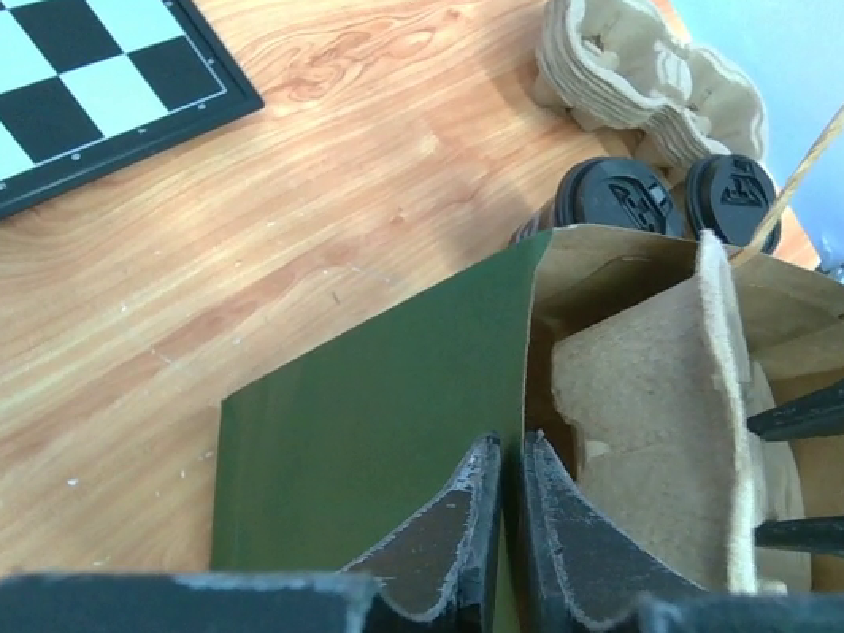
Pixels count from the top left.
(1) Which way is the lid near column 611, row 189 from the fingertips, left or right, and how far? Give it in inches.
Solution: Right: 2.3 in.
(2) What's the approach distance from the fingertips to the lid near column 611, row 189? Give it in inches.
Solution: Approximately 10.6 in.
